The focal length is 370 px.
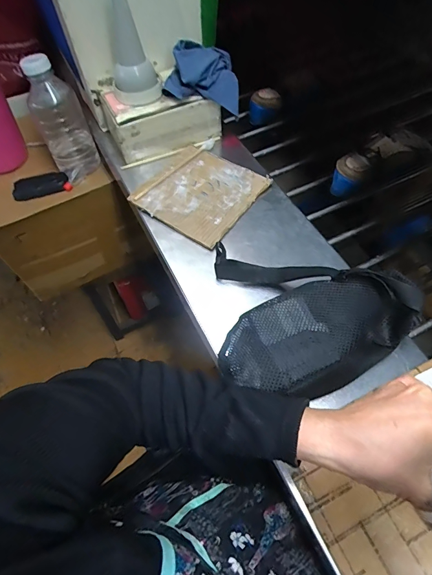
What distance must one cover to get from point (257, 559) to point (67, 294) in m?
1.18

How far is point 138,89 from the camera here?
0.63m

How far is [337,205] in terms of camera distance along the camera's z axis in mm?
668

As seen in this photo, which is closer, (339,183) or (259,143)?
(339,183)

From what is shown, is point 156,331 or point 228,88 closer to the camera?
point 228,88

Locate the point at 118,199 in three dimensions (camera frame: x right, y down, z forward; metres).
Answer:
(-0.225, -0.201, 0.840)

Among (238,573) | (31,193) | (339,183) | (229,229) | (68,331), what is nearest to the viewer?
(238,573)

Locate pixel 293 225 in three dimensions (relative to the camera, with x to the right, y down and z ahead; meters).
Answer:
(0.126, -0.101, 0.594)

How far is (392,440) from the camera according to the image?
0.24m

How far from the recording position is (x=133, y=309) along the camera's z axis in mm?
1322

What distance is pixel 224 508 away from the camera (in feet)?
1.39

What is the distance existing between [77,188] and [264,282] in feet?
1.66

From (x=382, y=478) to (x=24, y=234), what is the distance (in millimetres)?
778

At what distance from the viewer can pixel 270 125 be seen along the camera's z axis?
0.80 metres

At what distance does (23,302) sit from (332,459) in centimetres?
144.5

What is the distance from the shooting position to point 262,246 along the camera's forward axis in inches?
22.77

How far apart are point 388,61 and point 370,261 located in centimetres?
74.8

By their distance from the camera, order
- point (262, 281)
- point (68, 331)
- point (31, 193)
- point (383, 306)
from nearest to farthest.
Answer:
point (383, 306) → point (262, 281) → point (31, 193) → point (68, 331)

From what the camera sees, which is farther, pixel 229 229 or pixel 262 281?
pixel 229 229

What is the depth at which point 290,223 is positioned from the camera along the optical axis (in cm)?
59.7

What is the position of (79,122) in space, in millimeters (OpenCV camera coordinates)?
(-286, -347, 768)

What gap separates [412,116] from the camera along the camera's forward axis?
87.5 cm

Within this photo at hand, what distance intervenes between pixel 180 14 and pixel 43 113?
31.4 cm
